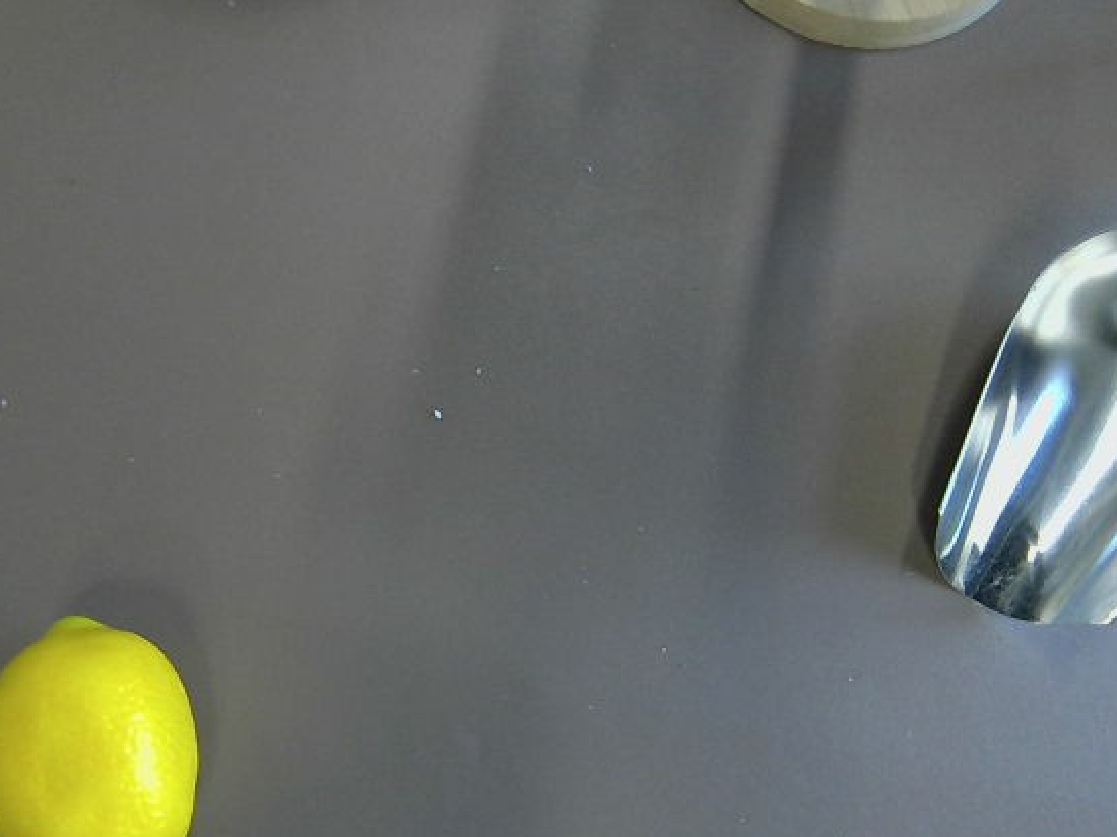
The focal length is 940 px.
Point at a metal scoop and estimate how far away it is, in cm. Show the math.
Location: (1044, 441)
Edge pixels: (1029, 291), (1029, 620)
Span in pixels = 620 - 291 = 329 px
Actual span ≈ 11.8 cm
Distance from the camera = focal length * actual span / span in pixels = 940 * 11.8 / 329 = 33.7 cm
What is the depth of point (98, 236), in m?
0.376
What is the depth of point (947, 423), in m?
0.358
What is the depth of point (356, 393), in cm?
36.1
